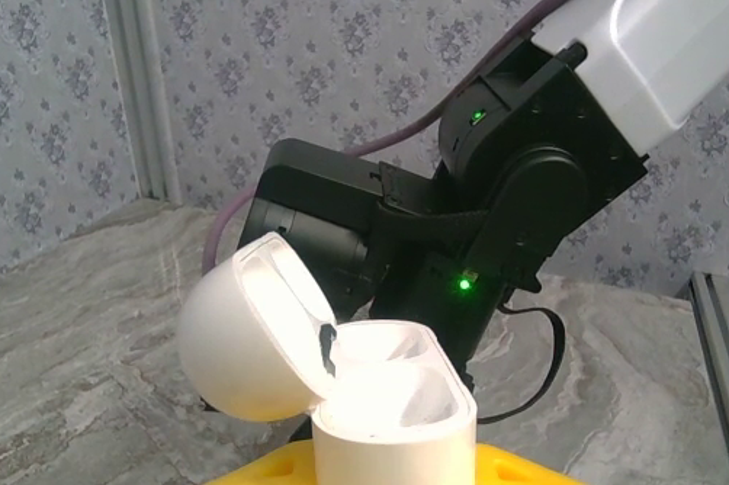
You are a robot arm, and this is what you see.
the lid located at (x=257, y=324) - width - 2.2 centimetres
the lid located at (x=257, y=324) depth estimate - 7.4 centimetres
